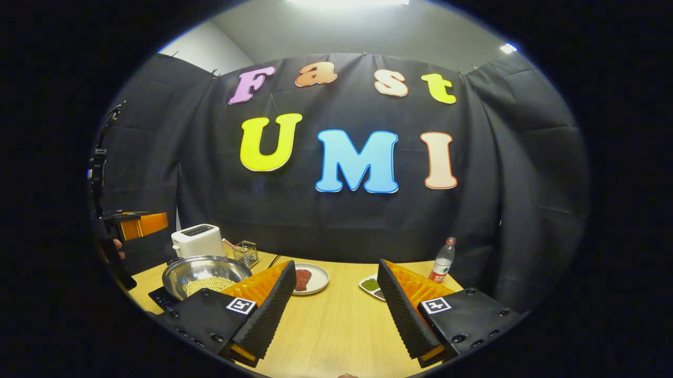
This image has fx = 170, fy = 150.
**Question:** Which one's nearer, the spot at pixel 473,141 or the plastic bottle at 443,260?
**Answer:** The nearer one is the plastic bottle at 443,260.

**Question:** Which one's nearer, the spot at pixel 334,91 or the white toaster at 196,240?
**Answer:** The nearer one is the white toaster at 196,240.

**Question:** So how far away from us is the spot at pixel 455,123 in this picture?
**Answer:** Close to 66.7 centimeters.

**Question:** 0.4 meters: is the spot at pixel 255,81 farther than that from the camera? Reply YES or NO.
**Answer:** YES

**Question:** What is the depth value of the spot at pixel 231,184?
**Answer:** Approximately 74.9 centimeters.

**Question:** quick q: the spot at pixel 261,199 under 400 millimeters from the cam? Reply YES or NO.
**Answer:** NO

